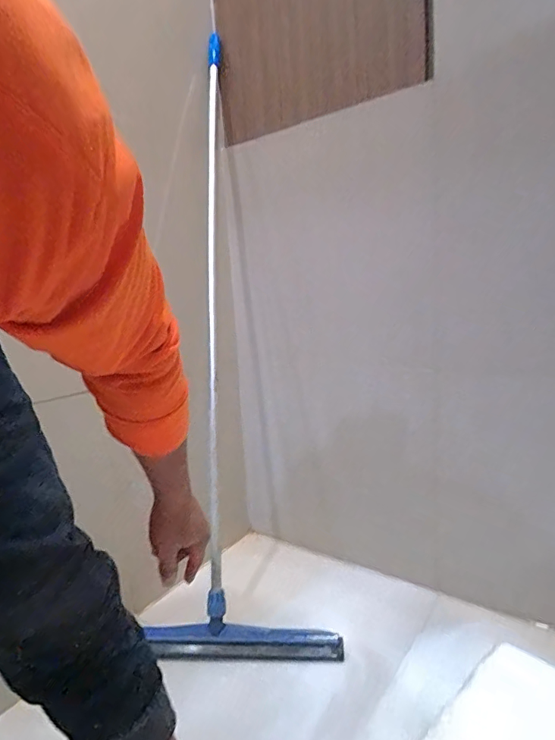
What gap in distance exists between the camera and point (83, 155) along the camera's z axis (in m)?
0.177

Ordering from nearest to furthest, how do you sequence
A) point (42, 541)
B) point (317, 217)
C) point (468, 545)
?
point (42, 541), point (317, 217), point (468, 545)

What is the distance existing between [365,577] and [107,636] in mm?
749

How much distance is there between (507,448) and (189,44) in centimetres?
126.5

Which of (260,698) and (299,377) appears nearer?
(260,698)

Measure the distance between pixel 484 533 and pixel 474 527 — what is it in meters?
0.026

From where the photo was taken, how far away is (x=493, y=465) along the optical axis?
103.3cm

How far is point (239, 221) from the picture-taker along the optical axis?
1194mm

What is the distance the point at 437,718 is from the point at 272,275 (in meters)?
0.980

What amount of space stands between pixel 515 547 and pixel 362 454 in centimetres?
41.4

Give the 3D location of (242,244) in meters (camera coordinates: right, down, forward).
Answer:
(-0.096, -0.340, 1.210)

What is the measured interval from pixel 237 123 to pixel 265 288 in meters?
0.424

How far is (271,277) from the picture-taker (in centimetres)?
118.9

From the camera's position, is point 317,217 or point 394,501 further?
point 394,501

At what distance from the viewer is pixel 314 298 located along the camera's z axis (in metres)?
1.116

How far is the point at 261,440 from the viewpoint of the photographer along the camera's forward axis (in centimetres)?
136.6

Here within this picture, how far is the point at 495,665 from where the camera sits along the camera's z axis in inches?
31.55

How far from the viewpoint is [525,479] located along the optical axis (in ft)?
3.324

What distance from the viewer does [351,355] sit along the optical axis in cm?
110.7

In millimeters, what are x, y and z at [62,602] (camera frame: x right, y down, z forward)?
(-242, 261, 502)

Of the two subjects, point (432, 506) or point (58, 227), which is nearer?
point (58, 227)

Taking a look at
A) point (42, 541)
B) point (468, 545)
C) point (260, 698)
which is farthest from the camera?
point (468, 545)

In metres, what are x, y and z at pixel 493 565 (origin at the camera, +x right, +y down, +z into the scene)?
(0.528, 0.478, 1.090)
